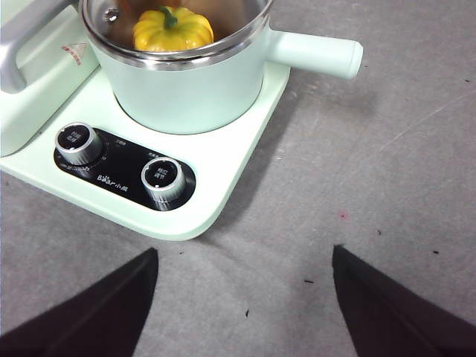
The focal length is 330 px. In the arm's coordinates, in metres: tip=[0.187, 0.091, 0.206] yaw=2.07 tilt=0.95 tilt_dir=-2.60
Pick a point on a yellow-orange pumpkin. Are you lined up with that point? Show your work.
Yellow-orange pumpkin: at (173, 29)
Spot straight below the gripper: (255, 337)
Gap right in the image ≈ -0.071 m
Gap up in the image ≈ 0.245 m
Image right, in the arm's axes = (cos(yaw), sin(yaw)) = (cos(2.07), sin(2.07)) = (-0.479, 0.878)
Image up, in the arm's axes = (-sin(yaw), cos(yaw)) = (-0.878, -0.479)
Move = gap right * image right + gap up * image up = -0.071 * (-0.479, 0.878) + 0.245 * (-0.878, -0.479) = (-0.181, -0.180) m
Goal = tip + move = (0.187, 0.091) + (-0.181, -0.180) = (0.006, -0.089) m
Distance to move = sqrt((-0.181)^2 + (-0.180)^2) = 0.255 m
Lined up (within 0.02 m)? 0.255 >= 0.02, so no
